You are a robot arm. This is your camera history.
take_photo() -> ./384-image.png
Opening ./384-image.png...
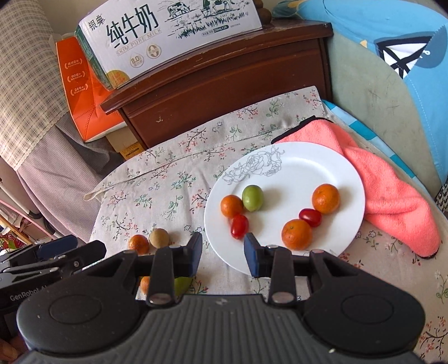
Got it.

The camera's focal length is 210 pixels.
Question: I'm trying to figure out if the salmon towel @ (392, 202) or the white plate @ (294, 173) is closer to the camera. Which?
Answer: salmon towel

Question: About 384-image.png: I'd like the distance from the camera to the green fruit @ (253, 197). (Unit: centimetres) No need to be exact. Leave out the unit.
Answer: 24

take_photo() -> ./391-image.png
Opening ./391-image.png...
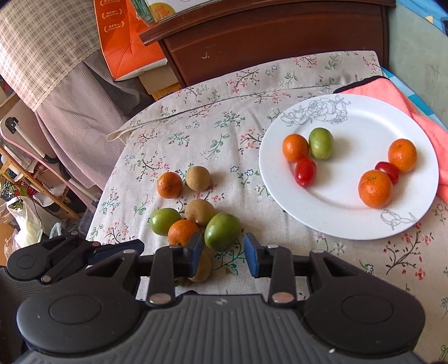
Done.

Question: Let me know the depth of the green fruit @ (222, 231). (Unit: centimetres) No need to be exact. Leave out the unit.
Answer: 17

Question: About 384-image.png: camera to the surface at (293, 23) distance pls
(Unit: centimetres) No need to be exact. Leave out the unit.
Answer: 32

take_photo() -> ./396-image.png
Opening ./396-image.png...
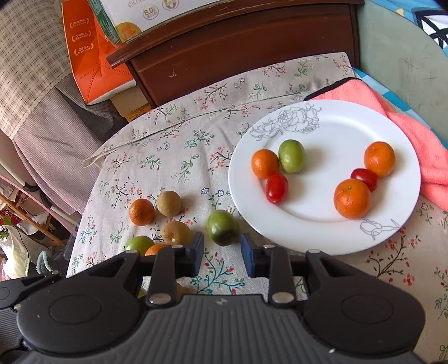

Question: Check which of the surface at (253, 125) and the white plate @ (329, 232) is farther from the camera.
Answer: surface at (253, 125)

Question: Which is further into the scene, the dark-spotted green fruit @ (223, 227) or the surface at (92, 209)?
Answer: surface at (92, 209)

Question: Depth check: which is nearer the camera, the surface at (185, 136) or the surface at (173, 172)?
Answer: surface at (173, 172)

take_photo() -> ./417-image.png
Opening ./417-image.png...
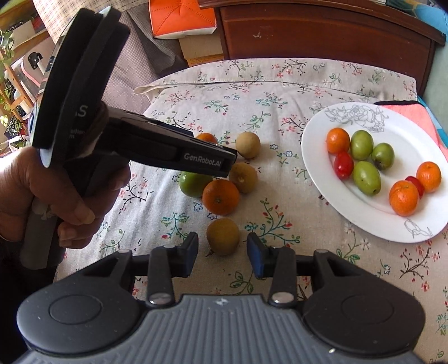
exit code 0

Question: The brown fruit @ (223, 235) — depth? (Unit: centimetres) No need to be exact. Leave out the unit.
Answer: 15

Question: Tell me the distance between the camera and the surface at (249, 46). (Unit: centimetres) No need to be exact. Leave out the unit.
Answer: 33

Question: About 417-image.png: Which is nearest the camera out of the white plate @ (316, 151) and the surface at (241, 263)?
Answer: surface at (241, 263)

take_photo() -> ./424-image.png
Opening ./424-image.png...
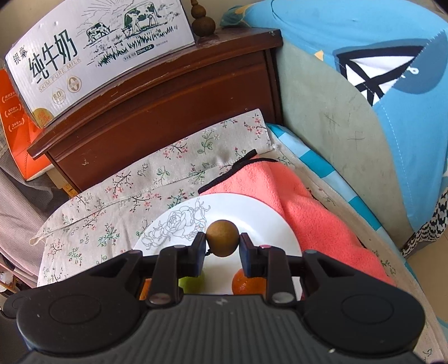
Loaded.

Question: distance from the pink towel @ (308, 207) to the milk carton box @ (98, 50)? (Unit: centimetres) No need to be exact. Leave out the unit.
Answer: 39

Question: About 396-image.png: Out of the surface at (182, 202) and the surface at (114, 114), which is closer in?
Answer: surface at (182, 202)

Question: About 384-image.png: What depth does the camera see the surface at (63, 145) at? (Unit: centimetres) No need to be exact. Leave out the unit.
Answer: 45

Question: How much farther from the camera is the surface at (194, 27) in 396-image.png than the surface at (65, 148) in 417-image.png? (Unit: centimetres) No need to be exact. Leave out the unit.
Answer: 17

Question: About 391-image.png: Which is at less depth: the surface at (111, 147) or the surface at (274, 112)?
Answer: surface at (274, 112)

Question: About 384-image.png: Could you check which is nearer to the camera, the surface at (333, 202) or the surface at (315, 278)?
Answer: surface at (315, 278)

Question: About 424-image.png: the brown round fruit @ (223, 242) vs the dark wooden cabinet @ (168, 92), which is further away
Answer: dark wooden cabinet

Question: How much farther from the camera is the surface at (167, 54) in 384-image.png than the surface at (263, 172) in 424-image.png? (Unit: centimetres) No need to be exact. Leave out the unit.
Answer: 11

